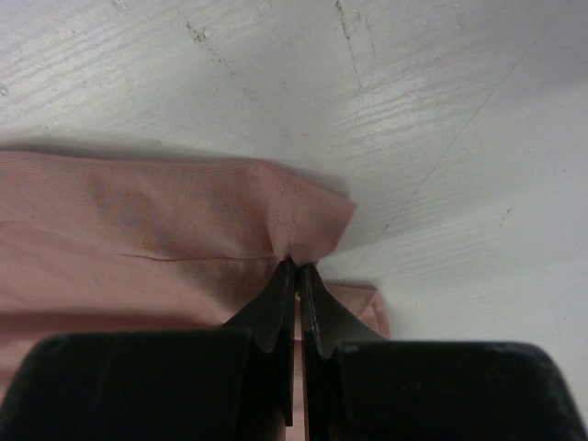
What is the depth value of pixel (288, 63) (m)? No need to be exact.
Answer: It's roughly 0.11 m from the lens.
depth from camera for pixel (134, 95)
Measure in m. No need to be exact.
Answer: Roughly 0.11 m from the viewpoint.
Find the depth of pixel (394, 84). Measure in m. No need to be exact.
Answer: 0.11 m or so.
